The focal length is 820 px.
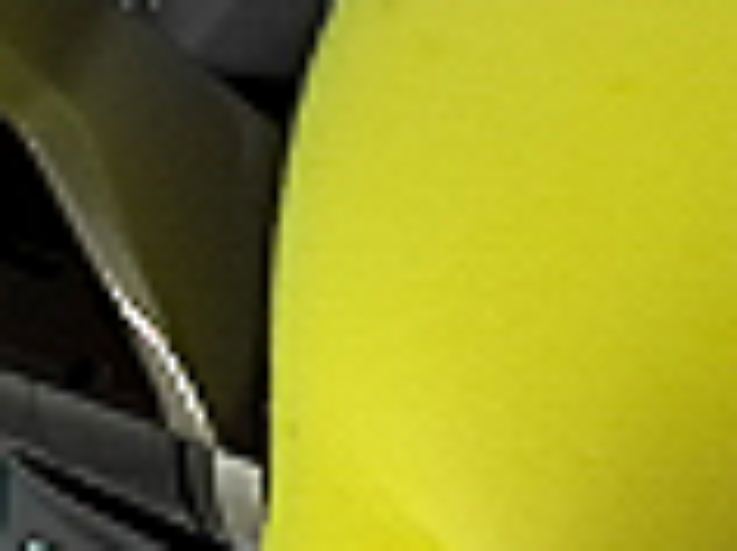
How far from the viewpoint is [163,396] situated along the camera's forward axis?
0.188m

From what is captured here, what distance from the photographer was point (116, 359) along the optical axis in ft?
0.594

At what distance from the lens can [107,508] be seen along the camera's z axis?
361 millimetres

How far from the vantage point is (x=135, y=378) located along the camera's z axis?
187mm

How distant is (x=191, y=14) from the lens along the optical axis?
0.349 meters
